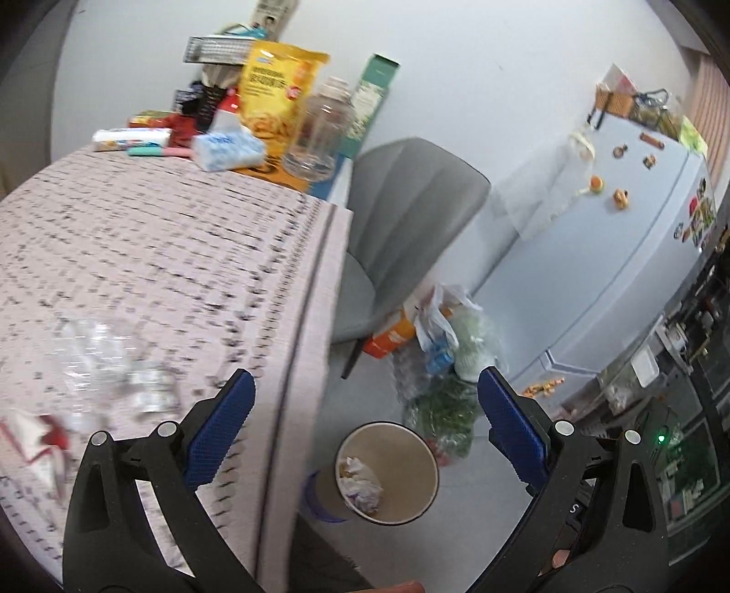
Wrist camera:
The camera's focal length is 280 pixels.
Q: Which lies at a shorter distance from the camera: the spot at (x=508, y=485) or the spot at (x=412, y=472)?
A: the spot at (x=412, y=472)
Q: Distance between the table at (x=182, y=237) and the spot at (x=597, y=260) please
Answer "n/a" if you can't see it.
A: 102.1 cm
